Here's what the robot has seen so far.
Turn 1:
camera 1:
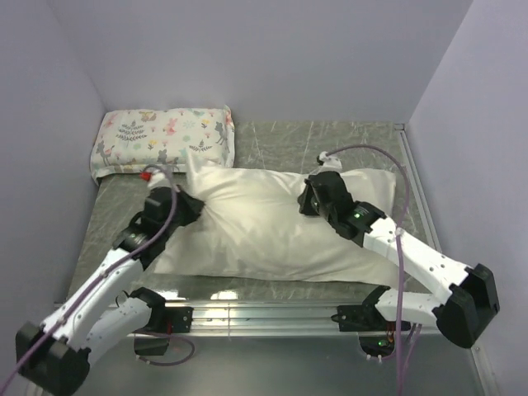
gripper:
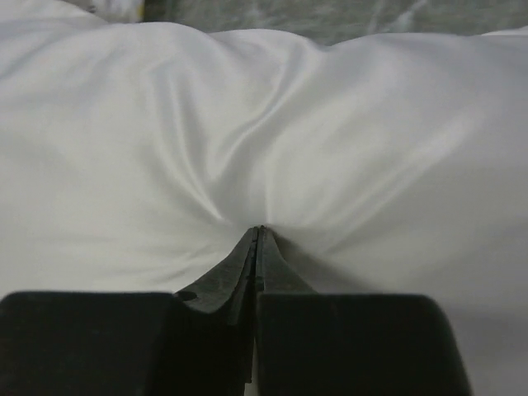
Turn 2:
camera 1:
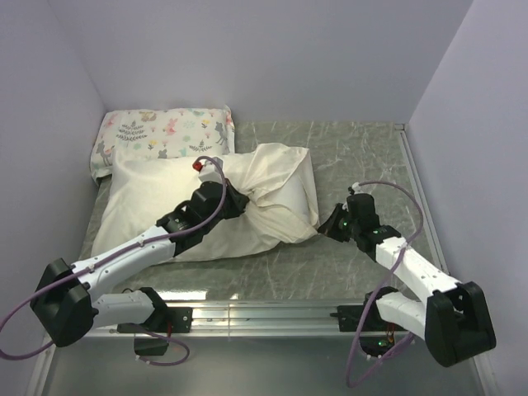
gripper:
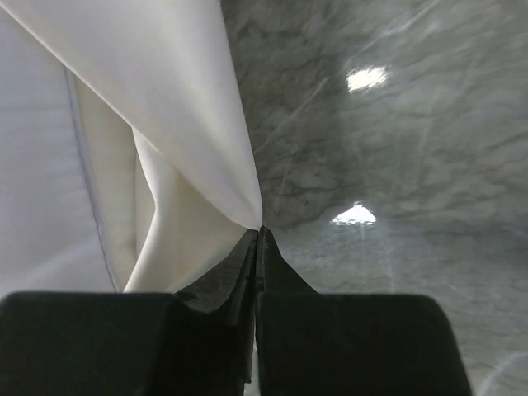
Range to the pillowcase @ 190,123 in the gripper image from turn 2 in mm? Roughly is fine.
167 mm

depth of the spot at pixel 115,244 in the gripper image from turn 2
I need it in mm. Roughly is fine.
243 mm

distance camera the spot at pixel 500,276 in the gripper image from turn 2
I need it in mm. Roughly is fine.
154 mm

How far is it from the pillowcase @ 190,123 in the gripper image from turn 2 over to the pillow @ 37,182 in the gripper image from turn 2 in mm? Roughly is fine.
120 mm

